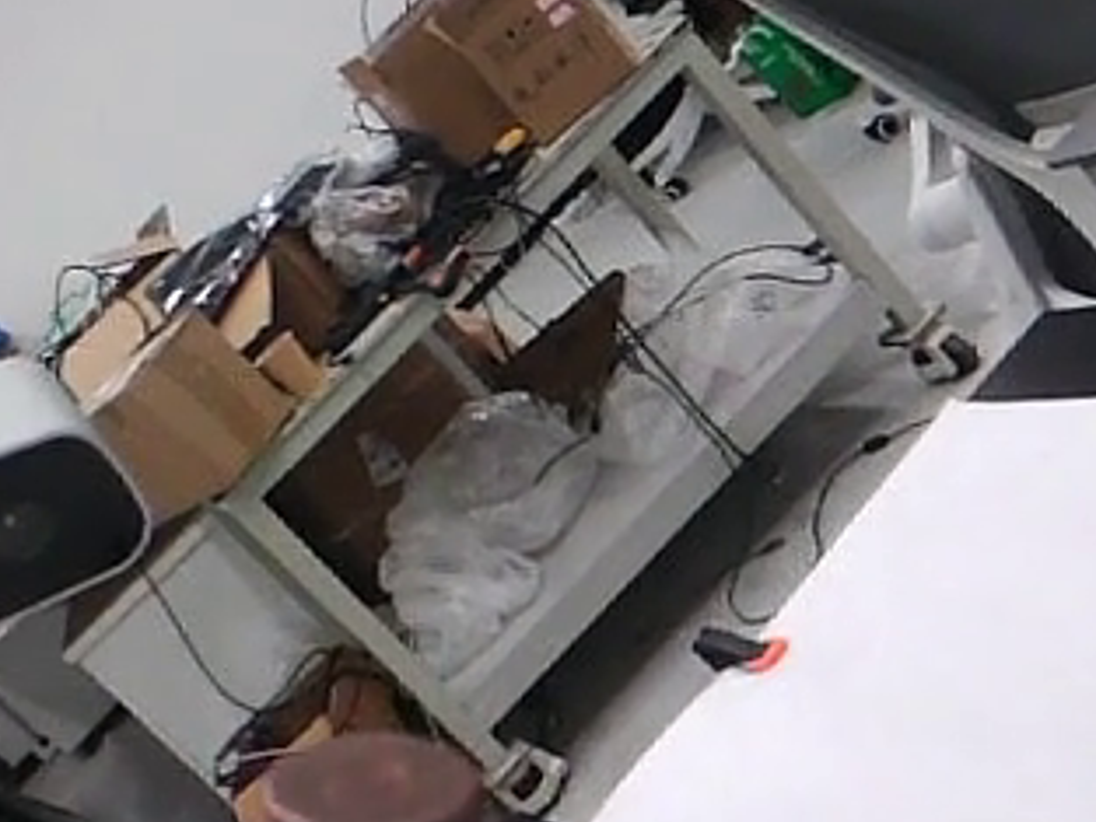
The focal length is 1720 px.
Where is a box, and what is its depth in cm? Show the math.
Position in the image: (183, 414)
Edges: (130, 354), (239, 477)
Apparent size = √((239 - 130)² + (477 - 354)²) = 164 px
Actual size ≈ 22.0 cm
Distance = focal length · actual size / apparent size = 1720 · 22.0 / 164 = 230.7 cm
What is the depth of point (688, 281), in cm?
273.3
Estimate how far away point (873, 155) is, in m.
3.363
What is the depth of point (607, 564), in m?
2.496
